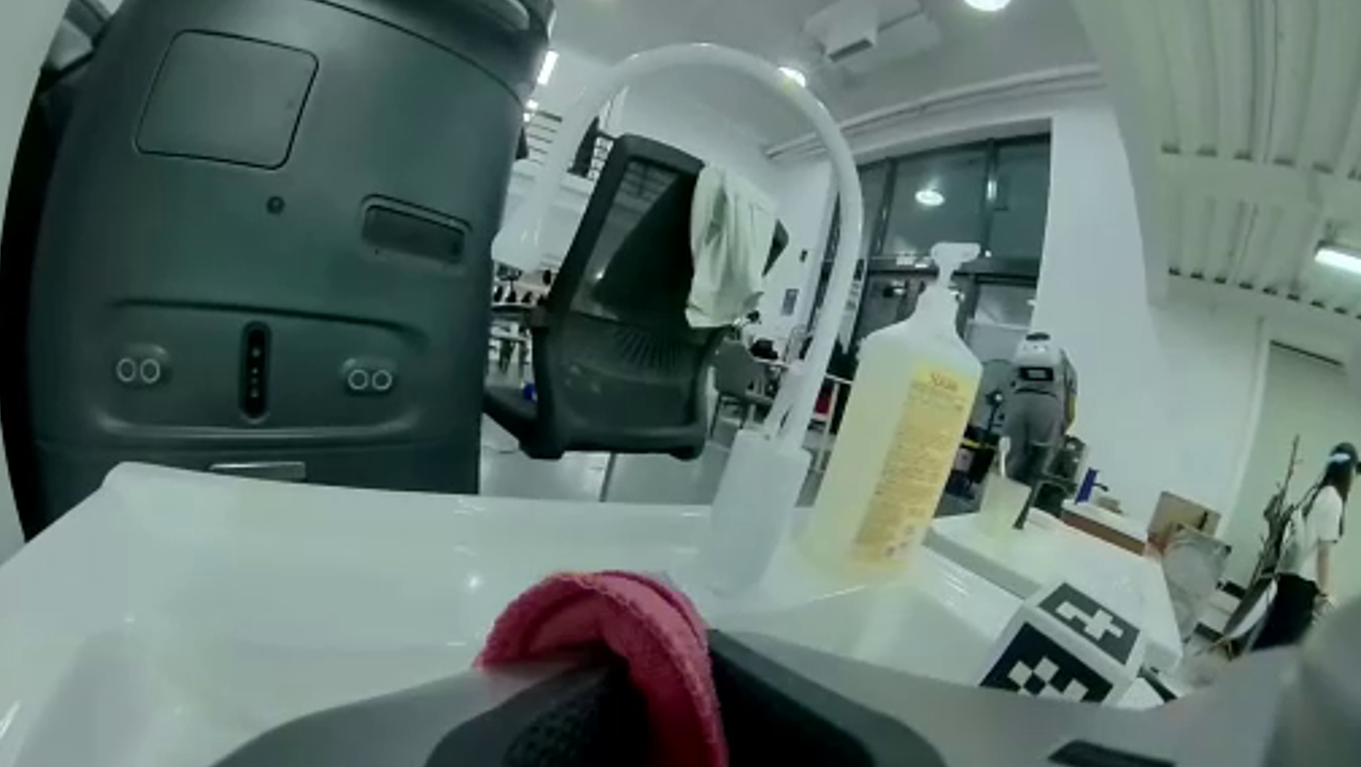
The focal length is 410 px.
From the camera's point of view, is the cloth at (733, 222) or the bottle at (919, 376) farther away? The cloth.
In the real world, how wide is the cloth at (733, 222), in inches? Roughly 5.3 inches.
